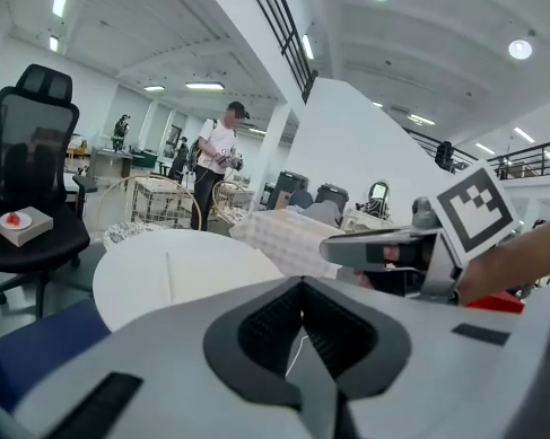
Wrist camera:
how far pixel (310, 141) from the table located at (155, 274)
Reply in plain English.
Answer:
About 3.87 metres apart.
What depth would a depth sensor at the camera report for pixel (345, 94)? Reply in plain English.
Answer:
3.12 metres or so.
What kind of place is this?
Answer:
A large, bright indoor workspace with white walls
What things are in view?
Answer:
There is a black office chair with a box and a plate on it, a round white table, a checkered cloth, a person in a cap, a wire basket, a gripper with a black-and-white square marker, and part of someone's arm.
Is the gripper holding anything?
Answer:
No, the gripper at the bottom doesn't appear to be holding anything.
